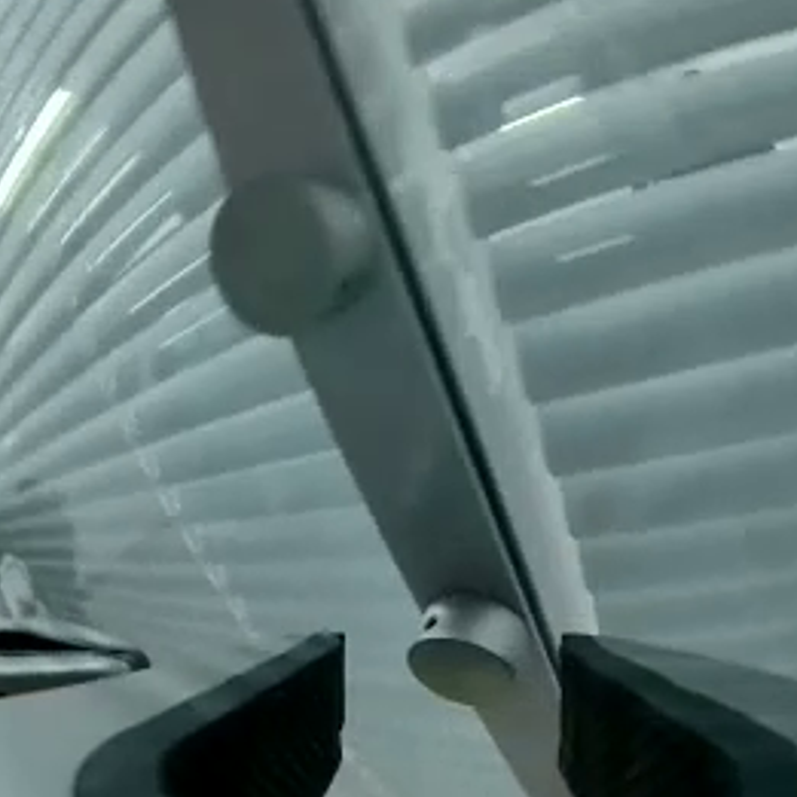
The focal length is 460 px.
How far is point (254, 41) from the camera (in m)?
0.088
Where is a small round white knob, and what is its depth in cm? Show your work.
Pixel: (291, 248)
Endpoints: (291, 175), (291, 334)
Size in the image = 334 - 175 = 159 px
True size ≈ 3.4 cm
Depth = focal length * true size / size in the image = 460 * 3.4 / 159 = 9.8 cm
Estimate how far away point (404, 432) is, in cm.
11.4
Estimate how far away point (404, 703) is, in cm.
20.5
